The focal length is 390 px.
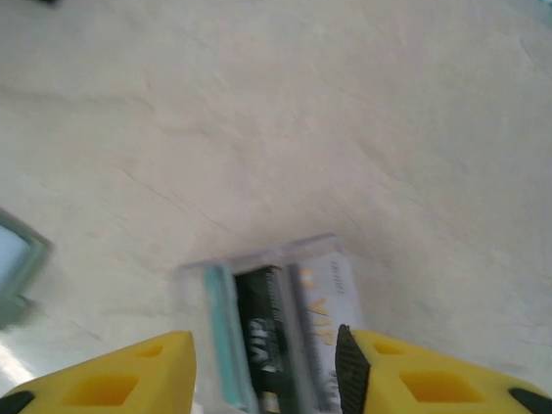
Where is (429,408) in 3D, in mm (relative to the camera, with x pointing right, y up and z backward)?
(23, -30, -59)

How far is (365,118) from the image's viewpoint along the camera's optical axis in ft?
1.012

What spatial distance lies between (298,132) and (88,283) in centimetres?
19.7

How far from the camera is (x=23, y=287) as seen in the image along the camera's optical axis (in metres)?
0.277

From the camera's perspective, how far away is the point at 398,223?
0.290 metres

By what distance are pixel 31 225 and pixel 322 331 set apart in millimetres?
234

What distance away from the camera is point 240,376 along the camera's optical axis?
0.725 ft

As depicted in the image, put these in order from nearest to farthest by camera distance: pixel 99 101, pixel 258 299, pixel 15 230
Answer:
1. pixel 258 299
2. pixel 15 230
3. pixel 99 101

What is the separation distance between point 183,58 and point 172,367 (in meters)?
0.300

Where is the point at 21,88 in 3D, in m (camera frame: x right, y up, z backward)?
(-0.217, 0.101, -0.315)

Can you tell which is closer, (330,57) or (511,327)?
(511,327)

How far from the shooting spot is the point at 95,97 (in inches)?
12.34

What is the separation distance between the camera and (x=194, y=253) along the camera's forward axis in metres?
0.285

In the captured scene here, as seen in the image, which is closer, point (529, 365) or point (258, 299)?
point (258, 299)

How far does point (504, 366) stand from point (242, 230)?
0.673 feet

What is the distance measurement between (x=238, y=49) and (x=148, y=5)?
9.3 centimetres

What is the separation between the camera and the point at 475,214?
29.1 centimetres

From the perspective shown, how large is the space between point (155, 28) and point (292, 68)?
0.410ft

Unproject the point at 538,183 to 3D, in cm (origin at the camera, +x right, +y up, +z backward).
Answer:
(19.9, 1.8, -29.7)

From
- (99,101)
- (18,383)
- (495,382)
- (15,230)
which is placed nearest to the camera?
(495,382)

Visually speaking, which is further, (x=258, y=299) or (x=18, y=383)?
(x=18, y=383)

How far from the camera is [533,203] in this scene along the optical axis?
293 mm

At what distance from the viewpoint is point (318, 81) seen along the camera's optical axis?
31.6 centimetres
